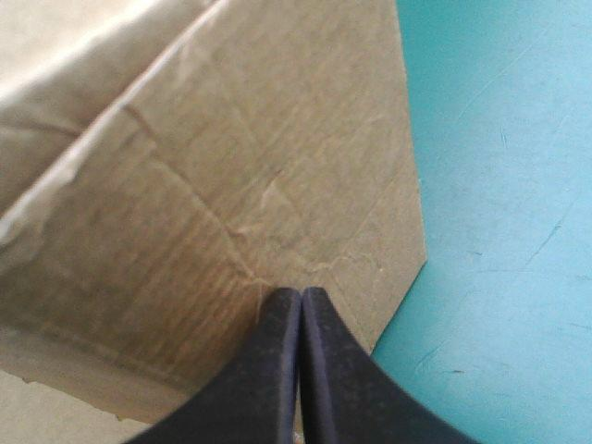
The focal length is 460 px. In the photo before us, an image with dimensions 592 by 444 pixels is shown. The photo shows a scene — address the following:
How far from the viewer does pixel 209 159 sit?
0.274 ft

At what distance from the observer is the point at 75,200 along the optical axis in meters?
0.07

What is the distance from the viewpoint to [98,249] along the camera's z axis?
0.07 m

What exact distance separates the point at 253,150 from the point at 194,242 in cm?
2.2

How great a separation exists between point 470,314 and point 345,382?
6.15 inches

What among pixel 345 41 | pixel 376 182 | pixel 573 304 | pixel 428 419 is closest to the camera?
pixel 428 419

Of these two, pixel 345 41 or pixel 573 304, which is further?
pixel 573 304

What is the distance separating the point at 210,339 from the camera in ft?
0.35

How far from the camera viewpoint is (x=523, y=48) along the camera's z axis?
25.7cm

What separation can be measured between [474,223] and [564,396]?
8.2 cm

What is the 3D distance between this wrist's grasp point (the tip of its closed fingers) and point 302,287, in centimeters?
1.1

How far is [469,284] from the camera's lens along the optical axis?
0.715ft

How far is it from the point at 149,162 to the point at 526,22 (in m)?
0.26

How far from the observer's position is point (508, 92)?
25.1 cm

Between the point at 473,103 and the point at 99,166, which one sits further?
the point at 473,103

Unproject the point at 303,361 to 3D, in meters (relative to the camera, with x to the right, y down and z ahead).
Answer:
(0.002, 0.035, 0.100)

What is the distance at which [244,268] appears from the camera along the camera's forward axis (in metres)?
0.10

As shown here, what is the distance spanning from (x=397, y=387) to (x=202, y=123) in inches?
2.17

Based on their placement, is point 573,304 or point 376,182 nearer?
point 376,182

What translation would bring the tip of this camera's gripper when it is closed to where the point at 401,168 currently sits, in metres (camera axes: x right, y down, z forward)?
(0.034, -0.043, 0.029)

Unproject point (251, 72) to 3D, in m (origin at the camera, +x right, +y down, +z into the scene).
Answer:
(-0.008, -0.023, 0.083)

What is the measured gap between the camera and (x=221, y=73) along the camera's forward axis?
3.09 inches

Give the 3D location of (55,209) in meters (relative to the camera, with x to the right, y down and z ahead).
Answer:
(-0.034, 0.001, 0.066)

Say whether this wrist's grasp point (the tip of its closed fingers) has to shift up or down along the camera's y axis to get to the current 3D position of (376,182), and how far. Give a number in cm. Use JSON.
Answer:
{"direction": "up", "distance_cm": 3.8}

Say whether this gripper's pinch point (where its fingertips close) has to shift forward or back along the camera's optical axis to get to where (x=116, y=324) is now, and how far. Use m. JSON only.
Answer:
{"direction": "back", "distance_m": 0.040}

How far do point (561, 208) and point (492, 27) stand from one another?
4.60 inches

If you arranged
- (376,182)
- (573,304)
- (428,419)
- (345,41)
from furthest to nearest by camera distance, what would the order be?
(573,304) > (376,182) > (345,41) > (428,419)
